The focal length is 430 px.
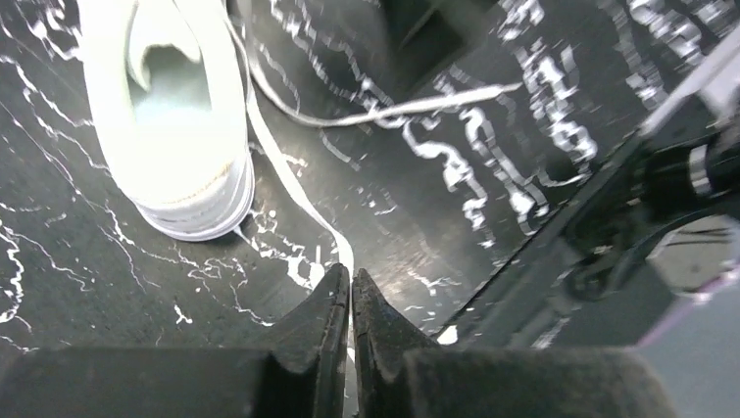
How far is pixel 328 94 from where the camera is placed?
0.322 metres

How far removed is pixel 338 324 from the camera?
9.3 cm

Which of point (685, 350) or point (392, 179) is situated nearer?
point (392, 179)

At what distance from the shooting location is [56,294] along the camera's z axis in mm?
261

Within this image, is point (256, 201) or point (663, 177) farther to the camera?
point (663, 177)

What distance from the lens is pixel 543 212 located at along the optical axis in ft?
1.148

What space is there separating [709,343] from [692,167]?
170mm

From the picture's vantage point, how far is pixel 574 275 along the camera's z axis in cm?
34.9

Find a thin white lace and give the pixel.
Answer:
(291, 185)

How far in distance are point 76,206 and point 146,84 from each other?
0.112 meters

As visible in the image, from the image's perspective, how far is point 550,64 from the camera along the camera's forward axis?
1.221 feet

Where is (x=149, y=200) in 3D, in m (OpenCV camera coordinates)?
(-0.096, -0.004, 0.181)

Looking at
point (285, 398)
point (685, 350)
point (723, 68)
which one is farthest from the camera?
point (723, 68)

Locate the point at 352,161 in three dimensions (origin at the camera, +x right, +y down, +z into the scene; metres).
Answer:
(-0.013, -0.036, 0.319)

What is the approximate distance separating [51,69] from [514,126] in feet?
1.126

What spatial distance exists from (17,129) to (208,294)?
0.164m

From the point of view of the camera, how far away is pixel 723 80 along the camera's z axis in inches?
16.39

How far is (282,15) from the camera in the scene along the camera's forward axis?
1.057ft
